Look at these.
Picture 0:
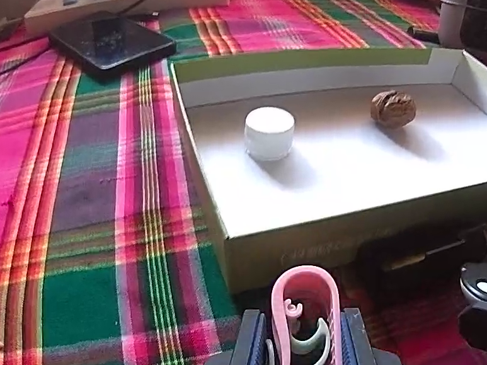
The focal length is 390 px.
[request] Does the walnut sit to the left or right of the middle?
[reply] right
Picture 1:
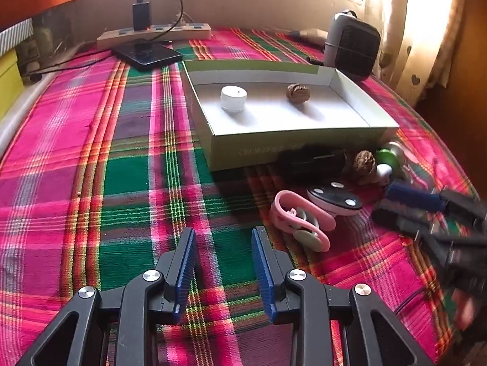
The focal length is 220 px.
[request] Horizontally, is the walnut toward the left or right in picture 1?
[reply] right
